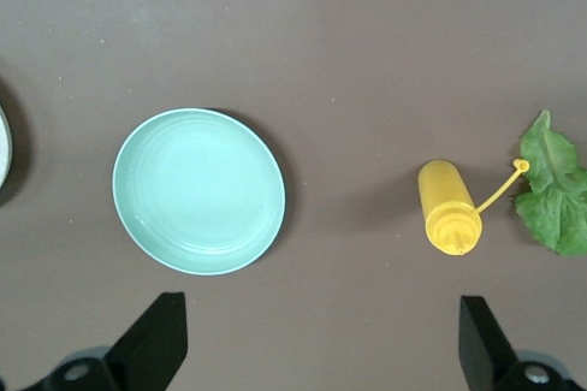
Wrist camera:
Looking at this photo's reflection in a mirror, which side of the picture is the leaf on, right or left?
left

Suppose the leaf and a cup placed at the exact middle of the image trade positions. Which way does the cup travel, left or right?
right

